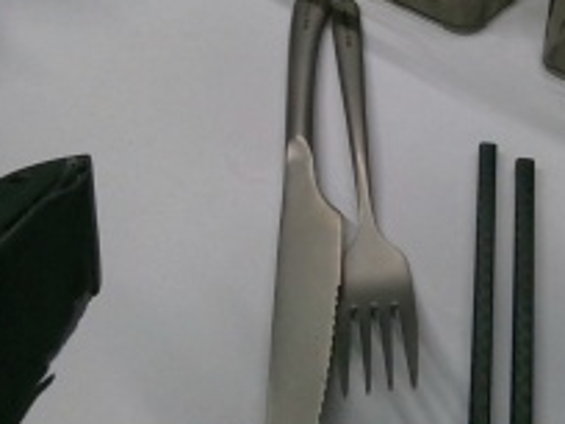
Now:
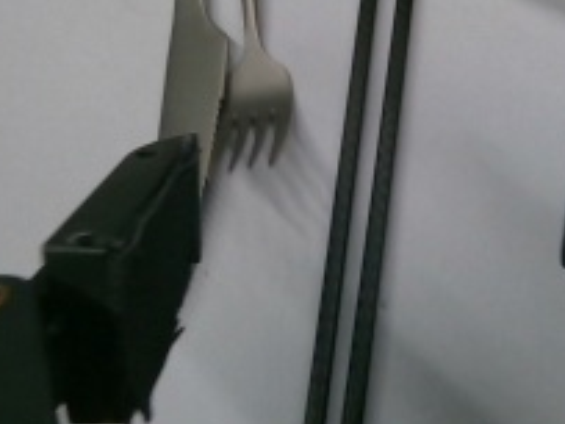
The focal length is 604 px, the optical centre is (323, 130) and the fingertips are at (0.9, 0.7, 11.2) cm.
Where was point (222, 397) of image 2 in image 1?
out of view
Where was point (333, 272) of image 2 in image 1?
out of view
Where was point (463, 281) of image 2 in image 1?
out of view
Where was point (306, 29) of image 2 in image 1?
[421, 210]
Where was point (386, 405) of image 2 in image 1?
out of view
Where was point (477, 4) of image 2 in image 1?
out of view
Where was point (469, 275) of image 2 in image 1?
out of view
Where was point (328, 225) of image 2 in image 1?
out of view
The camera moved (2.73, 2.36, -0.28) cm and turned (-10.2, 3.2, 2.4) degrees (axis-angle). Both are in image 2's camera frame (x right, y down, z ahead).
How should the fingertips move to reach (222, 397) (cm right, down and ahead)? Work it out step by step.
In image 1: out of view, so can't triangulate
Depth by eye ≈ 14.2 cm
Right of the camera = (x − centre x) × depth / focal length = (222 − 323) × 14.2 / 604 = -2.4 cm
Down from the camera = (y − centre y) × depth / focal length = (397 − 130) × 14.2 / 604 = 6.3 cm
From the fingertips = (right, down, depth) − fingertips = (-2.4, 6.3, 14.2) − (0.9, 0.7, 11.2) = (-3.3, 5.6, 3.0) cm
Between the fingers? no
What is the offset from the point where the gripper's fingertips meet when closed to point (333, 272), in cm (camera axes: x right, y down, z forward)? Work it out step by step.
In image 1: out of view, so can't triangulate
Depth by eye ≈ 15.4 cm
Right of the camera = (x − centre x) × depth / focal length = (333 − 323) × 15.4 / 604 = 0.3 cm
Down from the camera = (y − centre y) × depth / focal length = (272 − 130) × 15.4 / 604 = 3.6 cm
From the fingertips = (right, down, depth) − fingertips = (0.3, 3.6, 15.4) − (0.9, 0.7, 11.2) = (-0.6, 2.9, 4.2) cm
Between the fingers? no
